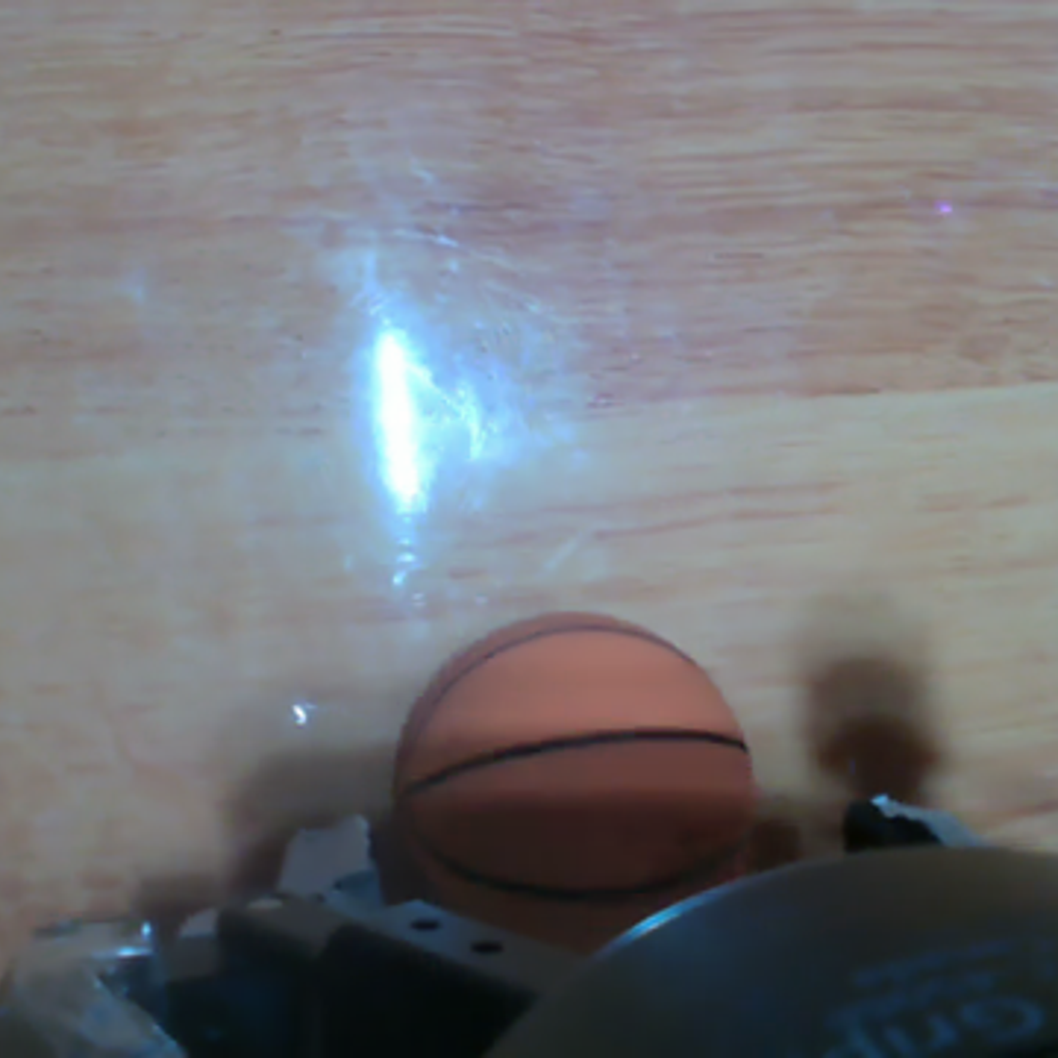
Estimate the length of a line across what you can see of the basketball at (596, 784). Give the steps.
Actual size ≈ 5.9 cm
Endpoints: (404, 731), (750, 827)
Size in the image = √((750 - 404)² + (827 - 731)²) = 359 px
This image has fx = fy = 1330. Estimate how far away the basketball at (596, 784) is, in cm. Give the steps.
Distance = focal length · actual size / size in the image = 1330 · 5.9 / 359 = 21.9 cm
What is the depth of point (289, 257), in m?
0.27
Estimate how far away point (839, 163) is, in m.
0.27
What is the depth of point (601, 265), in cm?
26.9
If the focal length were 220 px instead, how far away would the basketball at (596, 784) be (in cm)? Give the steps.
Distance = focal length · actual size / size in the image = 220 · 5.9 / 359 = 3.6 cm
